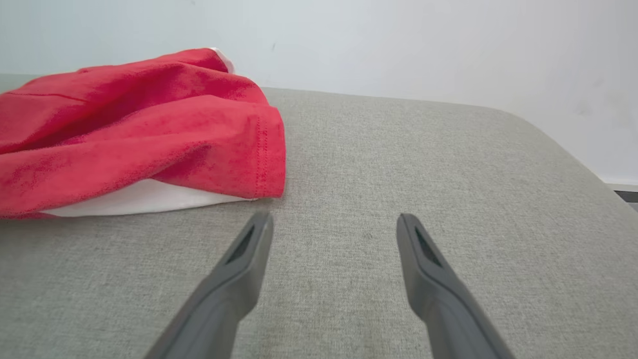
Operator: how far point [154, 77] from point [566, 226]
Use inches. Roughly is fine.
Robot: Estimated: 13 in.
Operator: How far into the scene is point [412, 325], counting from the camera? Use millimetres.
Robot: Maybe 161 mm.
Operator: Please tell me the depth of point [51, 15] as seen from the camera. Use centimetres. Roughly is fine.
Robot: 61 cm, roughly.
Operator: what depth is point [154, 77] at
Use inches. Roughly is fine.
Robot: Maybe 9 in.
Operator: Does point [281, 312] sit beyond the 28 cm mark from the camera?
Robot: no
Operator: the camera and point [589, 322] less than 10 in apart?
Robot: yes
